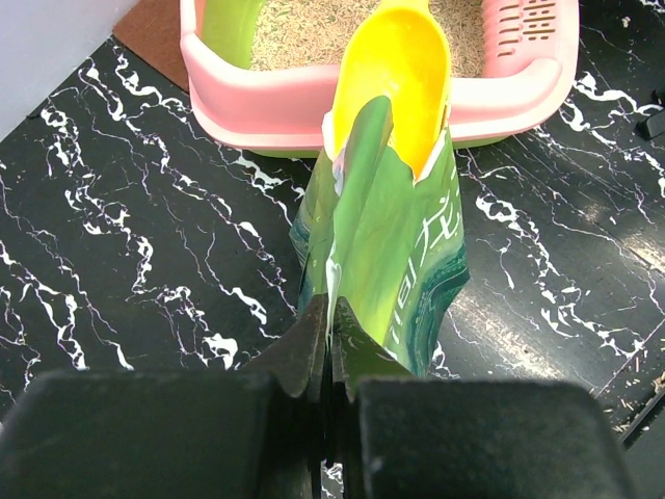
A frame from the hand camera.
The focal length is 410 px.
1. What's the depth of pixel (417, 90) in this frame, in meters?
0.225 meters, roughly.
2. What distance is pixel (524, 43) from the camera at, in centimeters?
34.9 centimeters, roughly.
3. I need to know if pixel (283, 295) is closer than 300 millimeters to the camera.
No.
